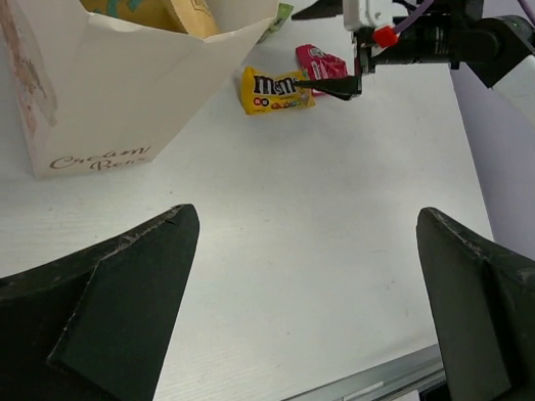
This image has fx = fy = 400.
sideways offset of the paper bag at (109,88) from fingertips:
left 128 millimeters
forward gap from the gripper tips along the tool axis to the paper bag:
117 millimeters
